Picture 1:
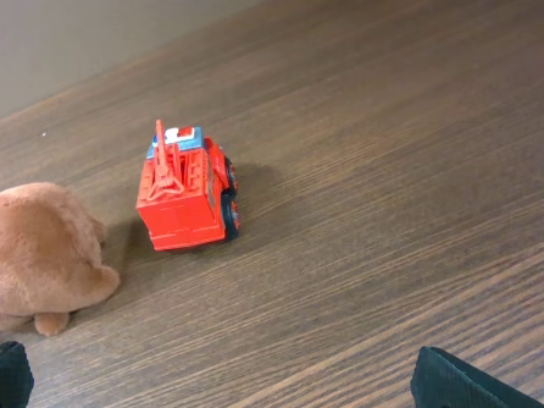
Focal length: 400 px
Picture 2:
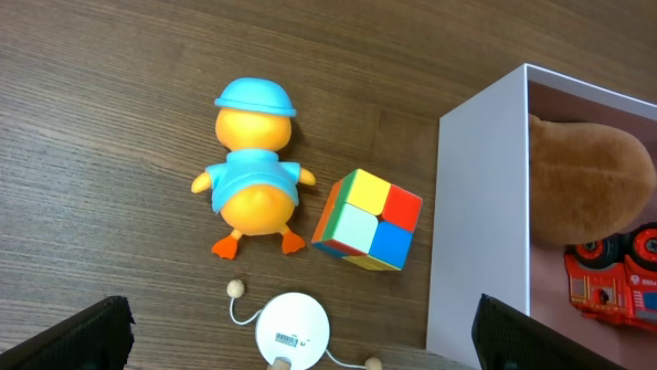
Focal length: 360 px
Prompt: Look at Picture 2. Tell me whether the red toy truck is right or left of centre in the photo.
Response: right

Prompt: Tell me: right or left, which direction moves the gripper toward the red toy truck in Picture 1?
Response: left

